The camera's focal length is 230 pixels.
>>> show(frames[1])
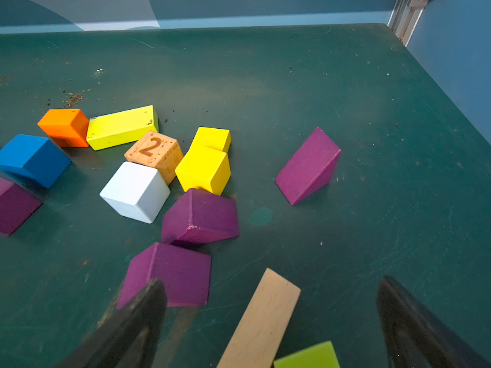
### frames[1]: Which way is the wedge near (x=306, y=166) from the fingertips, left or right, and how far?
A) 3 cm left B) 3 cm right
B

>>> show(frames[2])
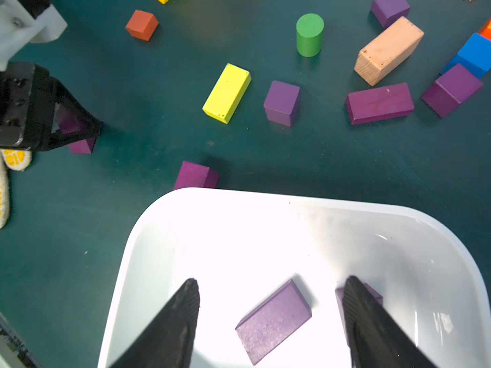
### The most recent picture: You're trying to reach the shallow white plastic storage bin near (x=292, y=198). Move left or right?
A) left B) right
B

